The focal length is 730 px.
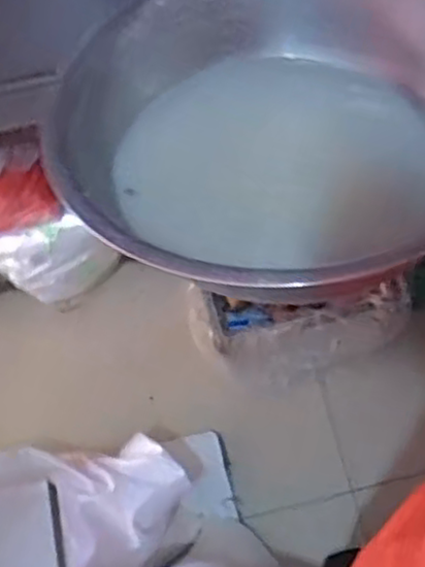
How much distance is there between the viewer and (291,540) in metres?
1.425

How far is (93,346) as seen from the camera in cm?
158.9

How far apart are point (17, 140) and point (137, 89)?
2.146 ft

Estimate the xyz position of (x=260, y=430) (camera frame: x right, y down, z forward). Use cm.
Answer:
(9.8, 29.7, 148.1)

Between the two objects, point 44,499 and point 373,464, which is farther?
point 373,464

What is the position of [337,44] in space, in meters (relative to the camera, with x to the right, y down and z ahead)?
(0.116, -0.221, 0.665)

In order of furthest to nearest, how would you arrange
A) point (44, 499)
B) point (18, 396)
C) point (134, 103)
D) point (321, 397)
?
1. point (18, 396)
2. point (321, 397)
3. point (44, 499)
4. point (134, 103)

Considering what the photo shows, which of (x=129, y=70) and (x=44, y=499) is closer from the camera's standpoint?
(x=129, y=70)

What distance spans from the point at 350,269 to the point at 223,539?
3.653ft

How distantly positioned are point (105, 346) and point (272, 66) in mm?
993

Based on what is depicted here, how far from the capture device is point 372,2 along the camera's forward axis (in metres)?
0.648

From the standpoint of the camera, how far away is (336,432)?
1.450 meters

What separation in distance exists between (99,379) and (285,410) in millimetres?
406

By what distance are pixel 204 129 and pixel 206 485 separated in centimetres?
99.4

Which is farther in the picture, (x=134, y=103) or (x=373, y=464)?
(x=373, y=464)

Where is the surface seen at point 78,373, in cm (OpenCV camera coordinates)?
(-28.9, 19.5, 160.2)

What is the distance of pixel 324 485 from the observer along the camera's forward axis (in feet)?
4.762

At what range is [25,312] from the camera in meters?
1.718

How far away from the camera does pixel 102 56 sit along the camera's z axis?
1.999 ft

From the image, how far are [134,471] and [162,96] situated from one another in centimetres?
71.3

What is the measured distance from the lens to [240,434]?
148.7 centimetres

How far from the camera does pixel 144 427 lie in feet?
5.103

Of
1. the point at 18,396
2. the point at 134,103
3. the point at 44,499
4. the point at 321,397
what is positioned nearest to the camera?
the point at 134,103
